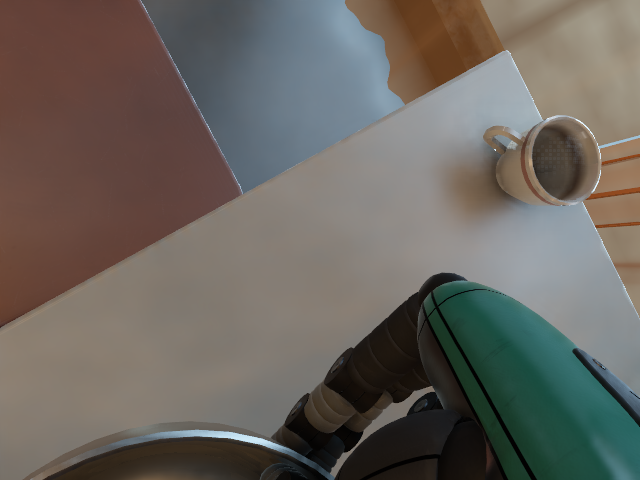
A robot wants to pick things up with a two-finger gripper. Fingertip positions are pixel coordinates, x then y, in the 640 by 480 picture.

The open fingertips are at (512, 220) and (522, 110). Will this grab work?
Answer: Yes

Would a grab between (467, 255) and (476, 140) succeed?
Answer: No

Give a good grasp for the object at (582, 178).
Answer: [[514, 113], [542, 225]]

